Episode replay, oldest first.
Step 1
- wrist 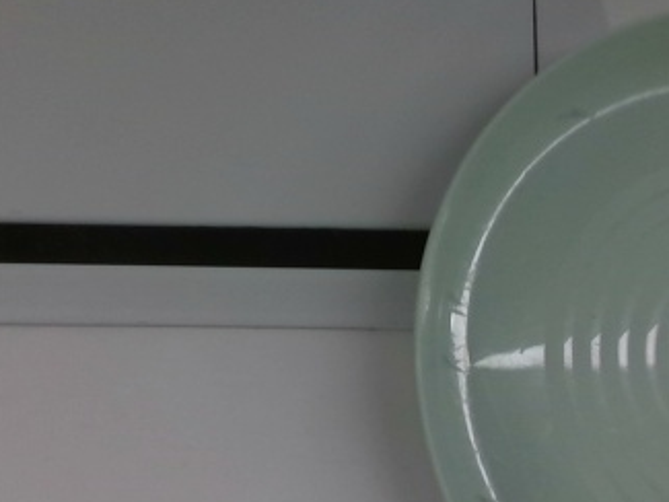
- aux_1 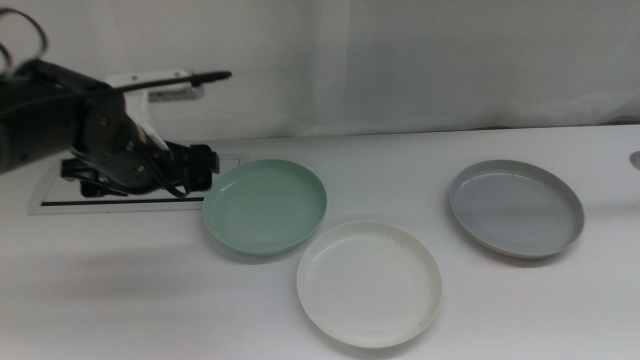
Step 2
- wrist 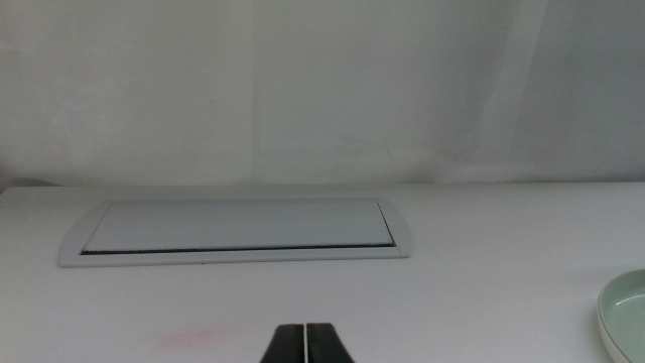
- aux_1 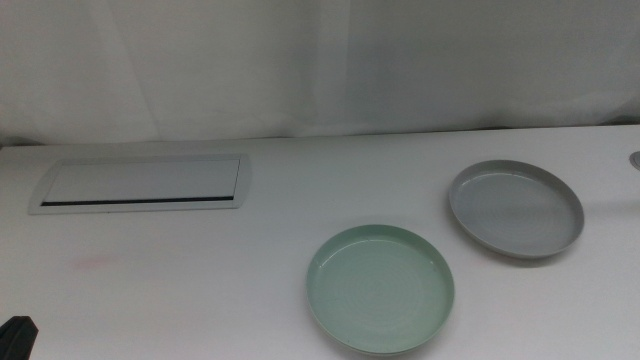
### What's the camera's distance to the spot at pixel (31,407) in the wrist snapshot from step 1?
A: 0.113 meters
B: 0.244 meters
B

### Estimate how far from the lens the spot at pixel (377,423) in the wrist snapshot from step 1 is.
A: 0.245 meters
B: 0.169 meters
A

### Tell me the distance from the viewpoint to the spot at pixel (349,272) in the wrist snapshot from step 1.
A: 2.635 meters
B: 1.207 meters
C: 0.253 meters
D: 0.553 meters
C

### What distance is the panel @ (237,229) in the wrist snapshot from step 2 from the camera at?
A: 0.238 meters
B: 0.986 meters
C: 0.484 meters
C

